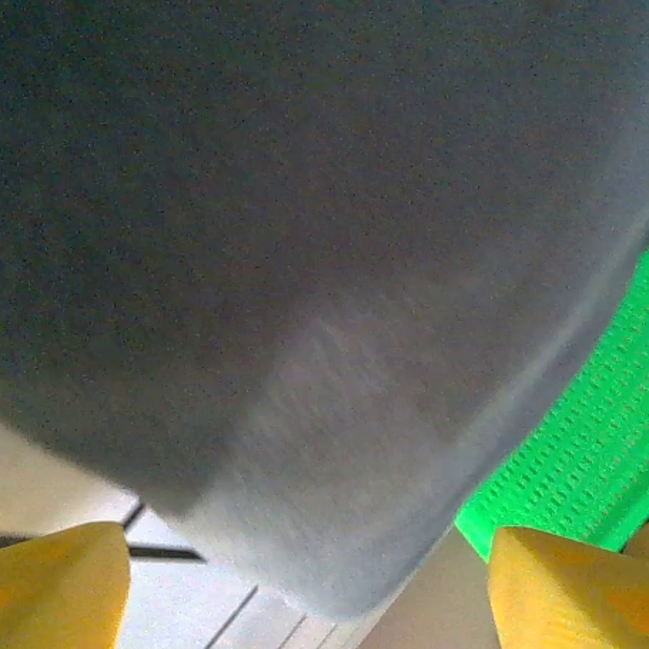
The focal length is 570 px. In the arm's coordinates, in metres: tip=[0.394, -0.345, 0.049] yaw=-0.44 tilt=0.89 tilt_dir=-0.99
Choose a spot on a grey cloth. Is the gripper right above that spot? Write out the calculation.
Grey cloth: pixel (268, 171)
Spot straight below the gripper: (185, 436)
Offset right in the picture ≈ 0.023 m
Offset up in the picture ≈ 0.048 m
Picture right, in the arm's axes = (cos(yaw), sin(yaw)) = (cos(-0.44), sin(-0.44)) = (0.905, -0.426)
Picture up, in the arm's axes = (-sin(yaw), cos(yaw)) = (0.426, 0.905)
Move = offset right × picture right + offset up × picture up = 0.023 × (0.905, -0.426) + 0.048 × (0.426, 0.905) = (0.041, 0.034) m
Goal = tip + move = (0.394, -0.345) + (0.041, 0.034) = (0.435, -0.311) m
Length of the move = √(0.041² + 0.034²) = 0.053 m
Lined up (within 0.02 m)? 0.053 ≥ 0.02, so no
